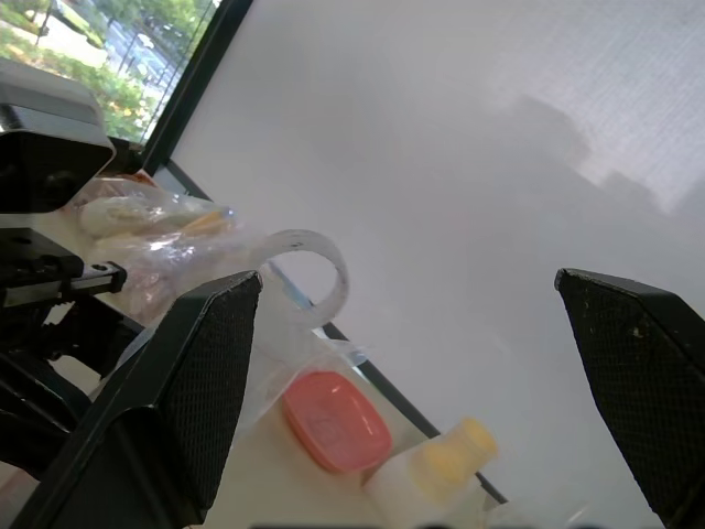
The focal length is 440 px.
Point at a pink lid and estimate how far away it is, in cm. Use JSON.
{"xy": [334, 419], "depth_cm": 51.5}
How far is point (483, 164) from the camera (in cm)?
64.4
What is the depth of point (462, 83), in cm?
64.7
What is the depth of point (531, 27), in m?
0.598
